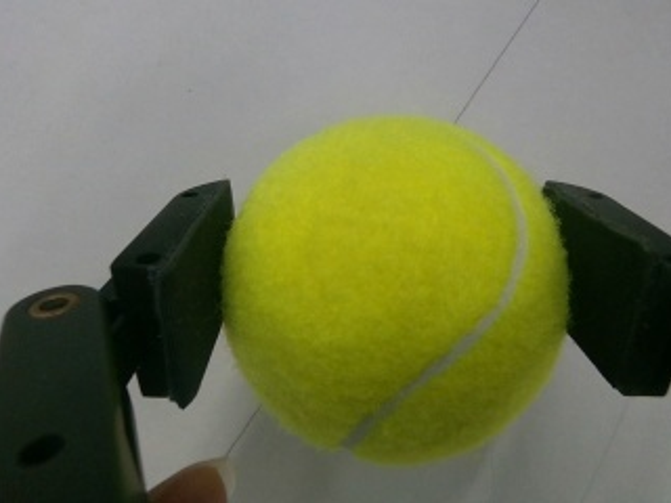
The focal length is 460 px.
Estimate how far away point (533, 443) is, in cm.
13.2
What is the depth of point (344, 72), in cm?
16.5
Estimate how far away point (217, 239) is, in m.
0.10
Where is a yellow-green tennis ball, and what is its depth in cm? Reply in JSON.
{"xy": [395, 260], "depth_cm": 7.8}
